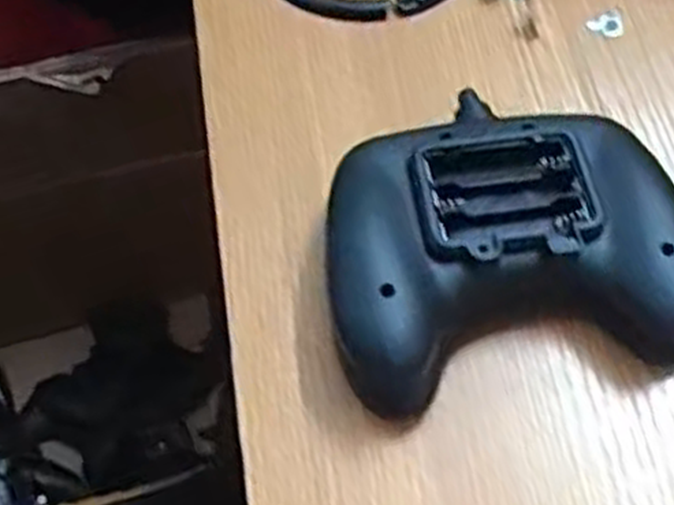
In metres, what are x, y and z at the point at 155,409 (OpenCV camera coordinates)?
(-0.189, 0.164, 1.053)

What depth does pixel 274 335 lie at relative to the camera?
33.0 centimetres

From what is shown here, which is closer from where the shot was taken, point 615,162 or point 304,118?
point 615,162

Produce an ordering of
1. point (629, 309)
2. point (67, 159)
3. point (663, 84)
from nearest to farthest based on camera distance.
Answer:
point (629, 309) < point (663, 84) < point (67, 159)

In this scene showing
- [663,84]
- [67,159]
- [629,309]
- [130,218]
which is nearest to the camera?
[629,309]

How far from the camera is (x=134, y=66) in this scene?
750mm

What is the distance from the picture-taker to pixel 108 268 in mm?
991

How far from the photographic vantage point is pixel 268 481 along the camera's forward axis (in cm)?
31.4

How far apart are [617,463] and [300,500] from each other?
0.102 m

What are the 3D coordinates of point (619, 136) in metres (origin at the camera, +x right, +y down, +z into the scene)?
(0.099, -0.041, 0.328)

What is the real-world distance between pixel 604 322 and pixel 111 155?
0.616 meters

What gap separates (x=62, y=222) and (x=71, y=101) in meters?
0.176

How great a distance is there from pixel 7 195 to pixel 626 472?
0.673 m

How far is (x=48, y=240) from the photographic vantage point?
3.029 ft

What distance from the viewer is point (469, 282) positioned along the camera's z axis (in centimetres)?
31.0

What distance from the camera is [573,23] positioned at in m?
0.387

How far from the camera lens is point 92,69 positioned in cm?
74.2

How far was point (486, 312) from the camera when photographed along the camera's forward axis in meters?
0.317

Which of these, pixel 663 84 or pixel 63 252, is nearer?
pixel 663 84

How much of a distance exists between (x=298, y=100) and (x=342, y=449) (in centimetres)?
13.7

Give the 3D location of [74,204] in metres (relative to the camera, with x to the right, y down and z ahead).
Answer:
(-0.236, -0.045, 0.895)

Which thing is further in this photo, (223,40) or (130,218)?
(130,218)

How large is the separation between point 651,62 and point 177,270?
2.372ft
